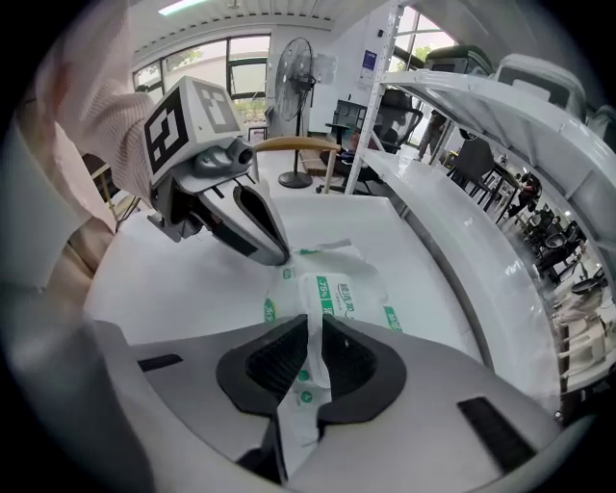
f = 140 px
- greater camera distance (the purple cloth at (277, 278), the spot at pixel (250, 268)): not in the image
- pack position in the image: (338, 289)
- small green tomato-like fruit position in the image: not found
